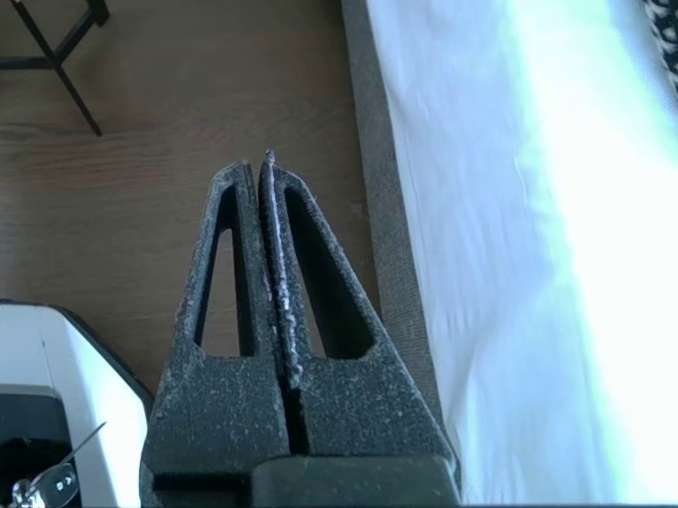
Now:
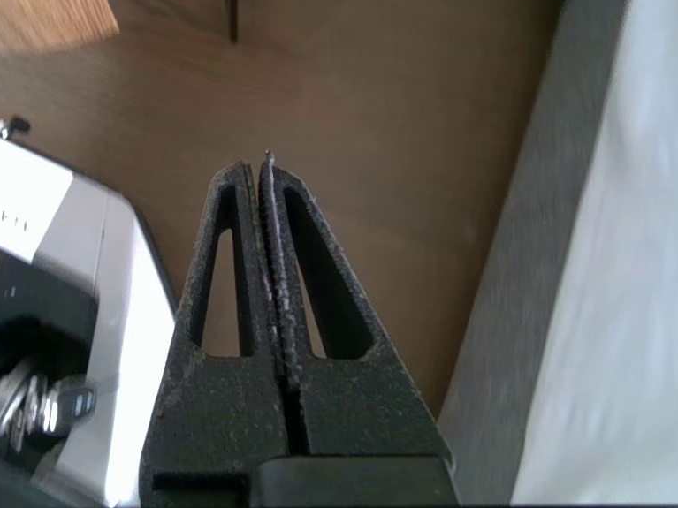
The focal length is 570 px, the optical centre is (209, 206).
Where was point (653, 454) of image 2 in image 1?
[494, 324]
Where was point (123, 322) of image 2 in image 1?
[91, 411]
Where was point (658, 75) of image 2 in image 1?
[399, 45]
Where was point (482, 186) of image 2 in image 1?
[346, 168]
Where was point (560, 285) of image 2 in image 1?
[410, 225]
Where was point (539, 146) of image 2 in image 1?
[365, 121]
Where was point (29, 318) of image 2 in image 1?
[11, 442]
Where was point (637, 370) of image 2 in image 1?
[466, 268]
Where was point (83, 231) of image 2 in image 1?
[26, 349]
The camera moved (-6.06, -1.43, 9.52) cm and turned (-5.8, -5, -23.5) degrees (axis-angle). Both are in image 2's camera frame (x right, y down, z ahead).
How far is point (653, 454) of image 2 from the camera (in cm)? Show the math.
In image 1: (494, 324)
Lens distortion: too large to triangulate
Estimated depth ≈ 35.5 cm
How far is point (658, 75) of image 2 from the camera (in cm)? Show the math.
In image 1: (399, 45)
Lens distortion: too large to triangulate
Estimated depth ≈ 46.4 cm
